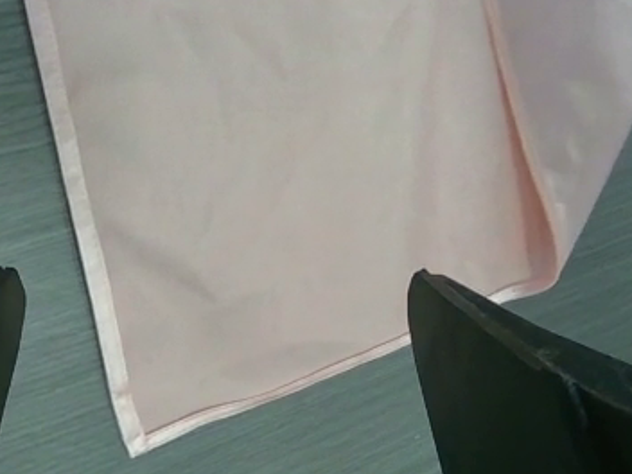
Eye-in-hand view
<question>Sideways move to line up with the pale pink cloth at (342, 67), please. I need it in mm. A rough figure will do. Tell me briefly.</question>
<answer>Close to 54 mm to the right.</answer>
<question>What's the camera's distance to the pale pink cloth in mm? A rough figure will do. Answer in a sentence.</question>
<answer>It's about 309 mm away.</answer>
